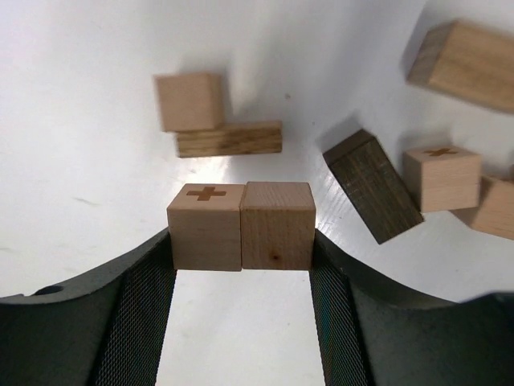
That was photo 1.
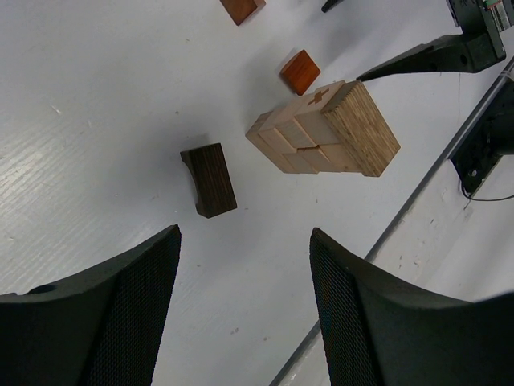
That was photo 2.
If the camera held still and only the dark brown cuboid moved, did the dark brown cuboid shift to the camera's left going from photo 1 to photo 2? yes
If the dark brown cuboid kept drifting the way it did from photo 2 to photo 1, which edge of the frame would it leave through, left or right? right
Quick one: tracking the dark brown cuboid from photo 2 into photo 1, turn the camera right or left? right
